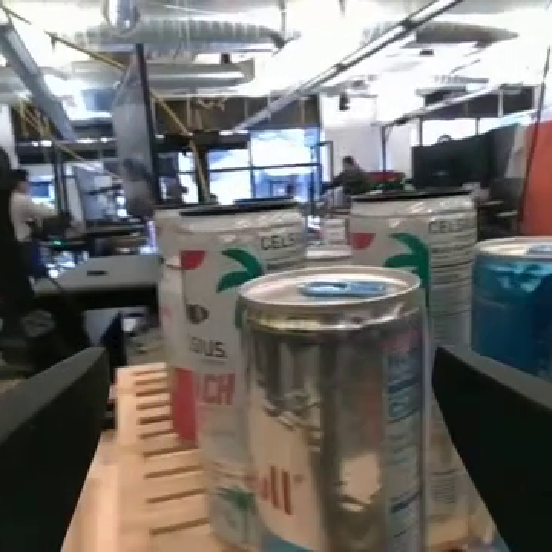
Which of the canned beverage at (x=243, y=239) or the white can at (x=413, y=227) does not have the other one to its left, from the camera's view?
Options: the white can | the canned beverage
the canned beverage
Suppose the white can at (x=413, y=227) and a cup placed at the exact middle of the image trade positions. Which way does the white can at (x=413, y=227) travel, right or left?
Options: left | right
left
